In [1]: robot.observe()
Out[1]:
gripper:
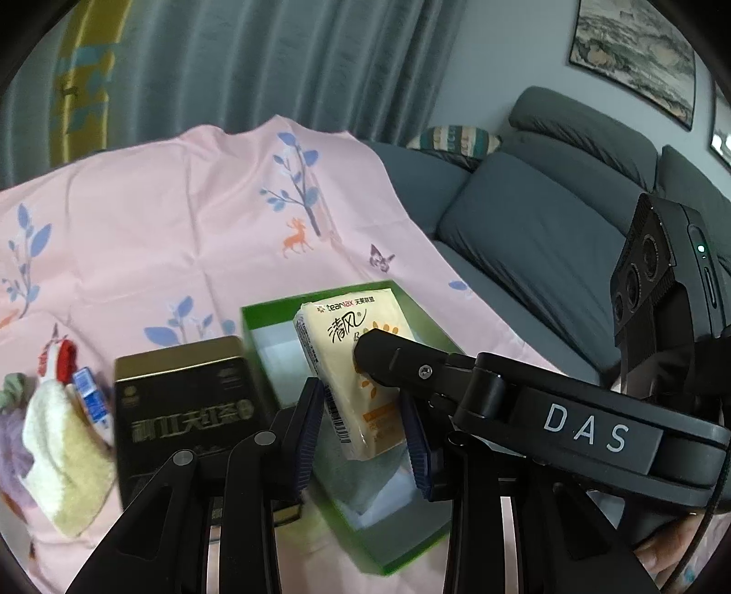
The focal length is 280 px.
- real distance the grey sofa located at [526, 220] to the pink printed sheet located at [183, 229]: 30.4 inches
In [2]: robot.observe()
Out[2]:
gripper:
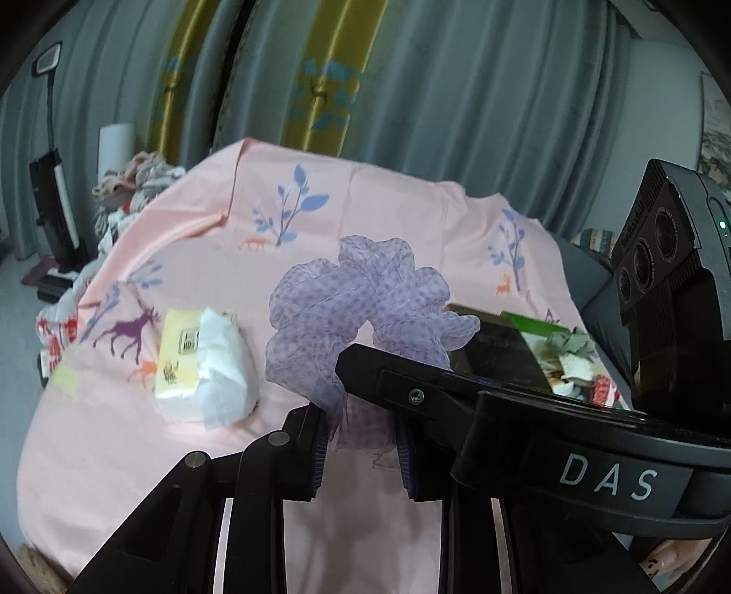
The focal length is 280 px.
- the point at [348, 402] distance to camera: 4.2 inches
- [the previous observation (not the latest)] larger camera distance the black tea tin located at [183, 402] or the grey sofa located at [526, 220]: the grey sofa
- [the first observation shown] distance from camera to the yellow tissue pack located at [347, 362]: 4.6 inches
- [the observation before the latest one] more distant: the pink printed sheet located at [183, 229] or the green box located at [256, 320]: the pink printed sheet
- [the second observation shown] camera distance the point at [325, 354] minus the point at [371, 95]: -27.2 inches
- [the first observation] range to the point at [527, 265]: 23.7 inches
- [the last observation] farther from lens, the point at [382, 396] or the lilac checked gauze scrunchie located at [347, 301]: the lilac checked gauze scrunchie located at [347, 301]
